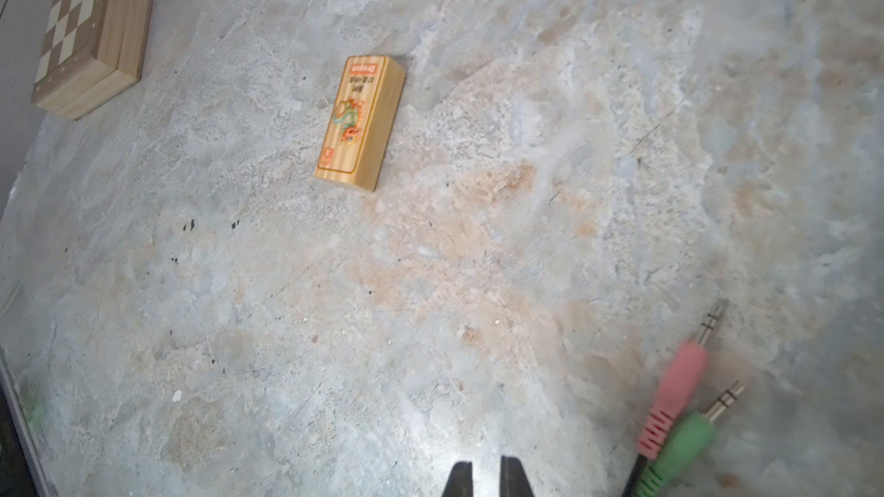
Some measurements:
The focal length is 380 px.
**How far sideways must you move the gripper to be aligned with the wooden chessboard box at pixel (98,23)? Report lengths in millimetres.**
305 millimetres left

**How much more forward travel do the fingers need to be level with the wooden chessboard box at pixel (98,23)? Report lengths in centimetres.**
About 30.1 centimetres

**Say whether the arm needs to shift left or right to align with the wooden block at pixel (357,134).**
Left

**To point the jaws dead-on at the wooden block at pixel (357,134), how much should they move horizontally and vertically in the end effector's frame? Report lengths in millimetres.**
58 millimetres left / 56 millimetres up

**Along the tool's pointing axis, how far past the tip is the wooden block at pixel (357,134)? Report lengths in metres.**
About 0.128 metres

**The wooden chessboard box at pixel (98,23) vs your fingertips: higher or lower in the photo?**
Higher

